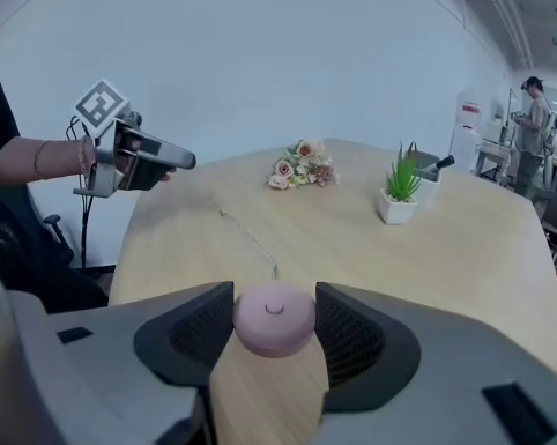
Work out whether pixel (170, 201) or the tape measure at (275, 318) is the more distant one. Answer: pixel (170, 201)
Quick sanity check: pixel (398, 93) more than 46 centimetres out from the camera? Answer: yep
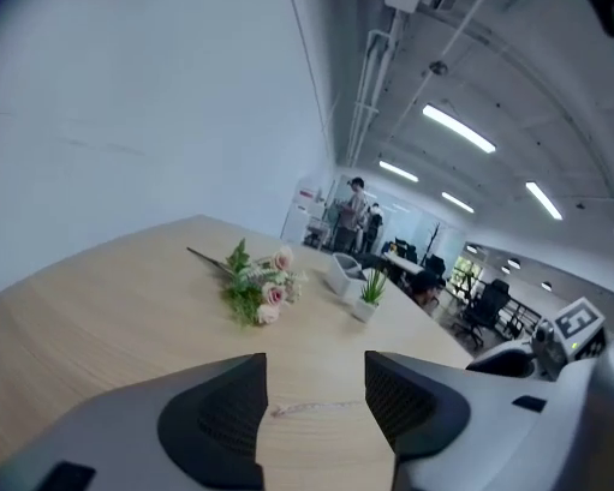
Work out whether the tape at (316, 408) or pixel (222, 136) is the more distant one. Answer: pixel (222, 136)
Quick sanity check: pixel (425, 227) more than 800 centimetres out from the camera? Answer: nope
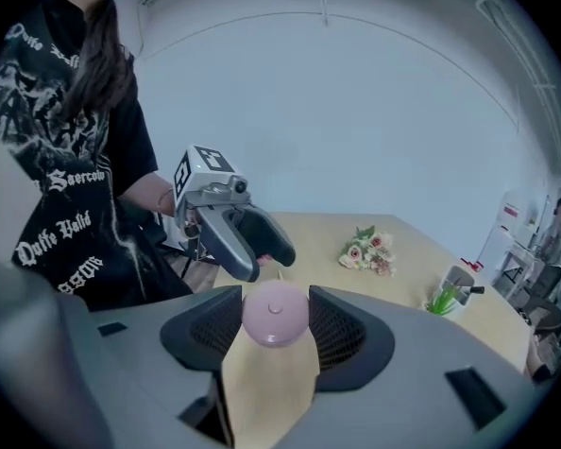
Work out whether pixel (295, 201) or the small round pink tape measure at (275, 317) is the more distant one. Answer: pixel (295, 201)
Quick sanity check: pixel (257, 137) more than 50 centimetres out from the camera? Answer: yep
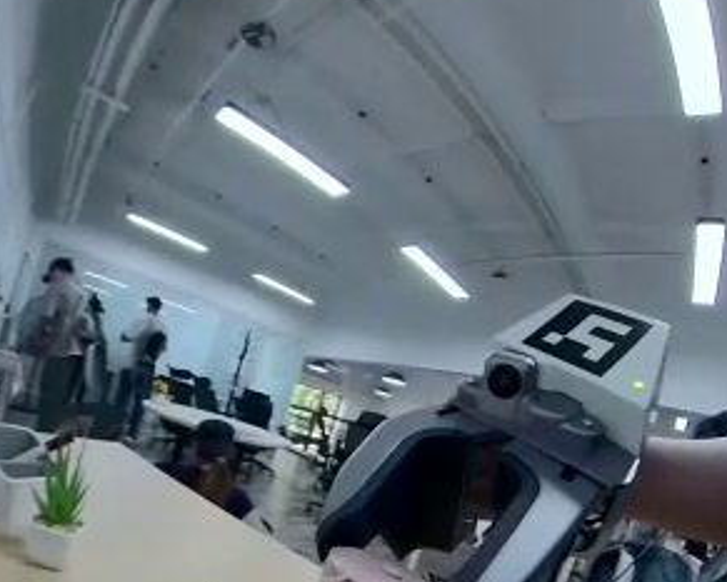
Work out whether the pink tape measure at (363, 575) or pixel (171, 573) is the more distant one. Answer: pixel (171, 573)
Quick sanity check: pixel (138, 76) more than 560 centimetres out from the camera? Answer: nope
